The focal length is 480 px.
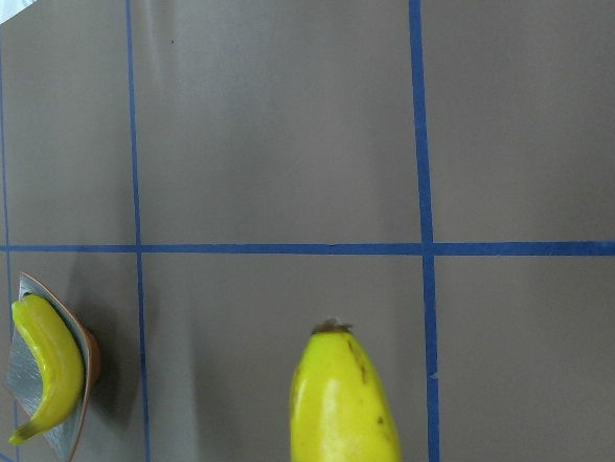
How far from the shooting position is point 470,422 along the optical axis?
38.2 cm

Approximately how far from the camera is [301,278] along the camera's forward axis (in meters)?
0.477

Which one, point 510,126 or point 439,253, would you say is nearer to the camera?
point 510,126

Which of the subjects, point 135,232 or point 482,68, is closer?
point 482,68

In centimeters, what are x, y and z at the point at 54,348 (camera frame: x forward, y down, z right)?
(65.5, 15.9, -34.2)

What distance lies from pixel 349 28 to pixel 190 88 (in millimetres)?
218

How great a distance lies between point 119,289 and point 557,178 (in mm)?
558

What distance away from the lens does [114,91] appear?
2.154ft

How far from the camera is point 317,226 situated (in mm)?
463

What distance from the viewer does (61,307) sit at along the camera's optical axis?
65.7 centimetres

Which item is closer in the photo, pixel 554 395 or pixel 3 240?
pixel 554 395

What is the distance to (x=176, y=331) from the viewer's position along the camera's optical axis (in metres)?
0.597

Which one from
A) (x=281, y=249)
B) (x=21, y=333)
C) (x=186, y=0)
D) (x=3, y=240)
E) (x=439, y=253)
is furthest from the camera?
(x=3, y=240)

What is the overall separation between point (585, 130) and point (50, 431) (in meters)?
0.762

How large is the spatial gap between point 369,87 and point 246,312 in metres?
0.266

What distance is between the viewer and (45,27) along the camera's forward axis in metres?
0.764

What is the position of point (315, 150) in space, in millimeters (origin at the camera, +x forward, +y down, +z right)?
(460, -77, 7)

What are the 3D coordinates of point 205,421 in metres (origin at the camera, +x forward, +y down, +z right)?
(0.572, 0.225, -0.120)

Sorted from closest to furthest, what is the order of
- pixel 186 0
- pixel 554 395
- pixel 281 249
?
pixel 554 395 → pixel 281 249 → pixel 186 0

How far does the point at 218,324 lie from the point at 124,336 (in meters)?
0.191

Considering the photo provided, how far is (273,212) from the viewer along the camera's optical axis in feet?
1.625

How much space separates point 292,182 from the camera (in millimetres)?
479

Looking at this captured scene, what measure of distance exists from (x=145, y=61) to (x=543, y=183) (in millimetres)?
493
